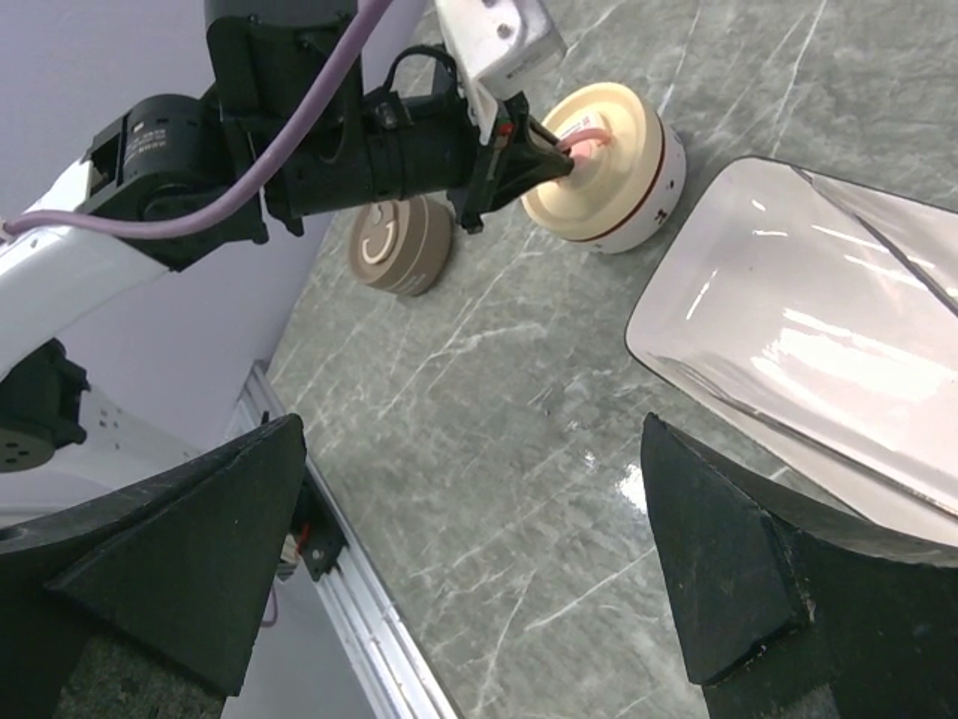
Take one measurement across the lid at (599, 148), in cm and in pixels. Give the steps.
True span ~ 11.5 cm
Edges: (574, 241), (617, 85)
Apparent span = sqrt((617 - 574)**2 + (241 - 85)**2) = 162 px
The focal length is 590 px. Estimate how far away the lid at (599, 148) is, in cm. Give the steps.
Depth = focal length * true span / apparent span = 590 * 11.5 / 162 = 41.9 cm
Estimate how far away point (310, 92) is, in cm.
25.6
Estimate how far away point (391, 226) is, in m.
0.612
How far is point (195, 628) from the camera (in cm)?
9.7
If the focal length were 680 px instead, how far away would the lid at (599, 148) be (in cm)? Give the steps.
Depth = focal length * true span / apparent span = 680 * 11.5 / 162 = 48.3 cm
